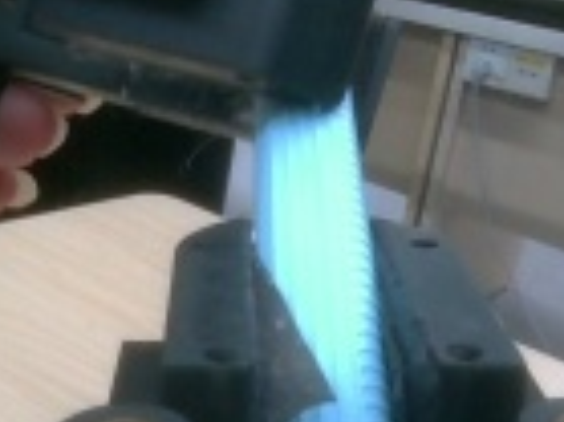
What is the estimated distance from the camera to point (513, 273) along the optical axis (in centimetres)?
165.3

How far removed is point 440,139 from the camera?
156.0 centimetres

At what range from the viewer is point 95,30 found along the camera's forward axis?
11.4 cm

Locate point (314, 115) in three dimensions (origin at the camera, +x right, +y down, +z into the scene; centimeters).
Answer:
(0.3, -1.0, 9.7)

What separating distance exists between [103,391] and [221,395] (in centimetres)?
36.4

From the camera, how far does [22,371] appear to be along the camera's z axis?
42.0 centimetres

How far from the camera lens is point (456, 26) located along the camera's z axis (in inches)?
55.59

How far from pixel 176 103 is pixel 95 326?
1.125ft

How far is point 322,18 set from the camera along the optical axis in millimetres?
107

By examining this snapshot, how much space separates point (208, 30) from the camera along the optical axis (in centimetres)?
10.6

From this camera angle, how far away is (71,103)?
0.187 metres

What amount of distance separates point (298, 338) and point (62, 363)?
37.9cm

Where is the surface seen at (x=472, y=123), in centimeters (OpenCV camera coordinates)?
(32.6, -15.0, 155.4)

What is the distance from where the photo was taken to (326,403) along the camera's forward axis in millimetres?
74

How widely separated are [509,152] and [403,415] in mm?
1516

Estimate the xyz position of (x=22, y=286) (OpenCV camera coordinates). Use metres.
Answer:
(-0.152, 0.044, 0.504)
